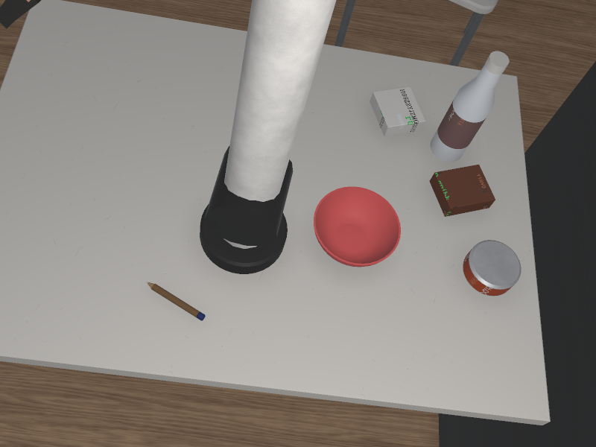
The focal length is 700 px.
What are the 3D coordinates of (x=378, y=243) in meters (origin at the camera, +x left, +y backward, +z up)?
(-0.126, -1.102, -0.032)

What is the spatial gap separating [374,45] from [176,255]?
5.456 ft

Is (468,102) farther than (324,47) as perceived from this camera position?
No

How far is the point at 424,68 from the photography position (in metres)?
1.308

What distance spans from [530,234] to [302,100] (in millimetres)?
587

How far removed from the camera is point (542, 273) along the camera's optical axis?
139.3 cm

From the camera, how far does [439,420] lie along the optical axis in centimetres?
187.6

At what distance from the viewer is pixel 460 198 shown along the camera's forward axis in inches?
45.06

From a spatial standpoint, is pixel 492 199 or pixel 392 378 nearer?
pixel 392 378

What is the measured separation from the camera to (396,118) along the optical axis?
3.955 ft

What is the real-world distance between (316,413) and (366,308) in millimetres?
872

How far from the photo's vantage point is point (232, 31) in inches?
50.41

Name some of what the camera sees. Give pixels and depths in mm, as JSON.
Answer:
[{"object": "box", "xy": [462, 190], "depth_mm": 1153}, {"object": "can", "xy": [492, 267], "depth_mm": 1085}, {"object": "pen", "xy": [176, 301], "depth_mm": 1008}, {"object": "bottle", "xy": [468, 110], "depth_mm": 1093}]

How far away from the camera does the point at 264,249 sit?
104.1cm

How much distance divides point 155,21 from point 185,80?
0.143m

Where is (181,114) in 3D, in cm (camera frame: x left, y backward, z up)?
(19.6, -117.6, 18.4)

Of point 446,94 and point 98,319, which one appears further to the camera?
point 446,94

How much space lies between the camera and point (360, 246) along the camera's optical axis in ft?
3.620
